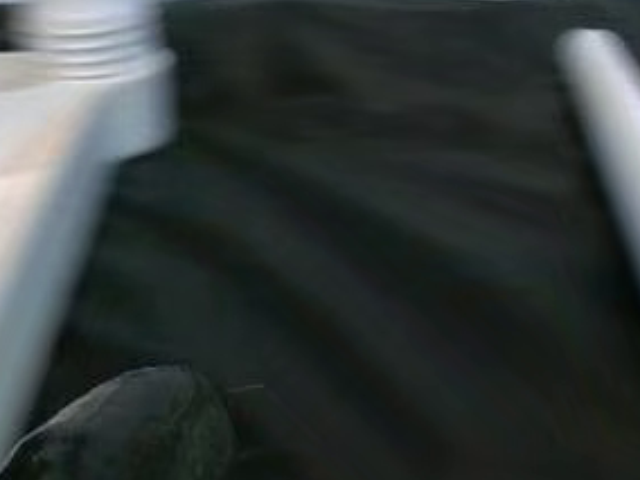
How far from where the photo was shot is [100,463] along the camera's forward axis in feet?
0.25

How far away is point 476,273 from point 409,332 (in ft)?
0.13

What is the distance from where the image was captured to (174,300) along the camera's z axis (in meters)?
0.30

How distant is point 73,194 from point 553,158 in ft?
0.67

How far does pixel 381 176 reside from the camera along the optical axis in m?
0.38

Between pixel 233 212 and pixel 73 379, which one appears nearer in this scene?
pixel 73 379

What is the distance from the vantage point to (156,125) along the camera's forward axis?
1.321 ft

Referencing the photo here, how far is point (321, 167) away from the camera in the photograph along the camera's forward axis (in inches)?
15.41

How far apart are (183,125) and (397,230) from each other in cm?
13.3

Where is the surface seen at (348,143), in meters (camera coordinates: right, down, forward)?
(0.013, -0.043, 0.410)

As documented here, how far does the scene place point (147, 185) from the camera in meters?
0.37

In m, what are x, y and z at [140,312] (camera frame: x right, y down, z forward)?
(-0.055, 0.022, 0.288)

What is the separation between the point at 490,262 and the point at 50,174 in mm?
154

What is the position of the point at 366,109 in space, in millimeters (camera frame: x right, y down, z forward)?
(23, -63, 441)

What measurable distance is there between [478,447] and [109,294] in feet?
0.42

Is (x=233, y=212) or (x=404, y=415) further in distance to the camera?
(x=233, y=212)

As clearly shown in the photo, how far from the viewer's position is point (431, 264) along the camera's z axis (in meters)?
0.32

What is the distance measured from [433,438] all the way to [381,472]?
0.068 feet

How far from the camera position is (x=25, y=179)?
0.31 m

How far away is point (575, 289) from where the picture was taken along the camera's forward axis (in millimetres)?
302
